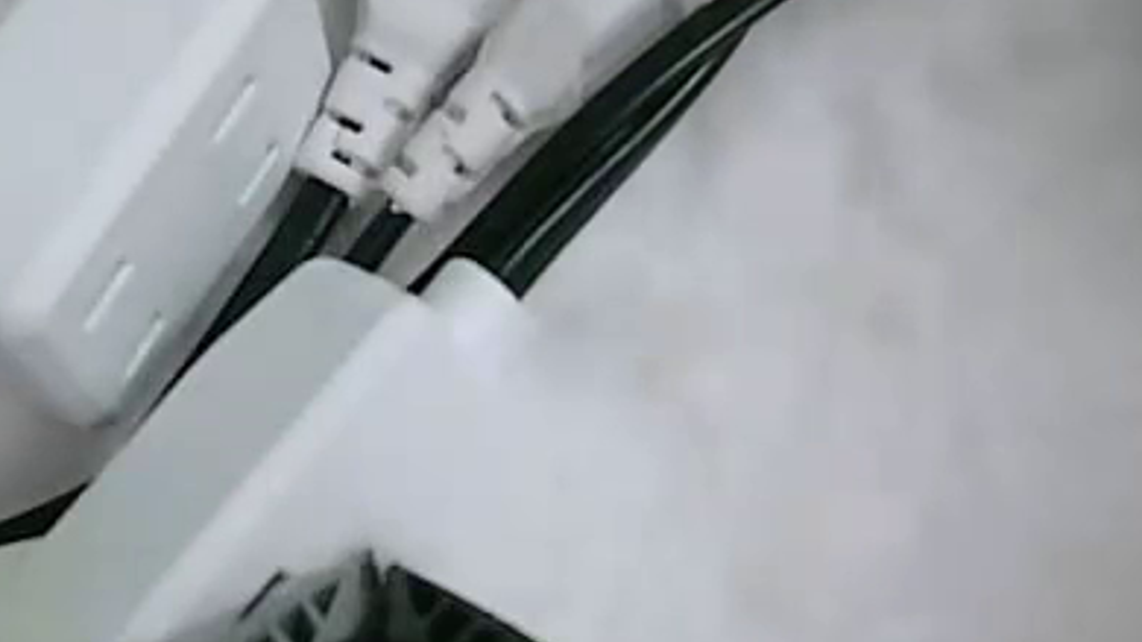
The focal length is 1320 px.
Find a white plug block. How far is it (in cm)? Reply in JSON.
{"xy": [60, 215], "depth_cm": 11.0}
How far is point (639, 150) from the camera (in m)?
0.136
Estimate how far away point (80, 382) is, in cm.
12.1
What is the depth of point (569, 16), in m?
0.128
